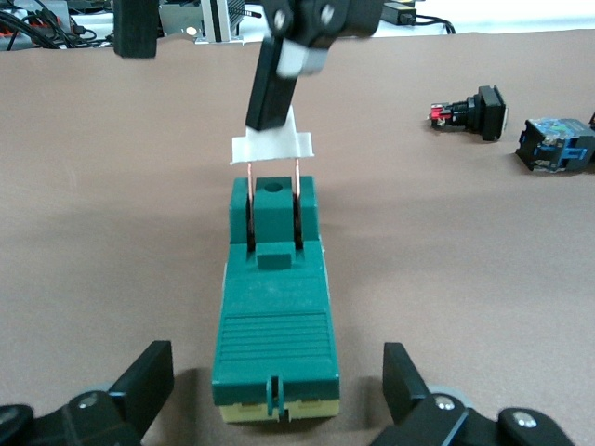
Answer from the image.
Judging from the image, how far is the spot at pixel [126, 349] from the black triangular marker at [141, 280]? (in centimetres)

I don't see a black triangular marker.

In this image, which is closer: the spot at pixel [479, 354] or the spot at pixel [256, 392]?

The spot at pixel [256, 392]

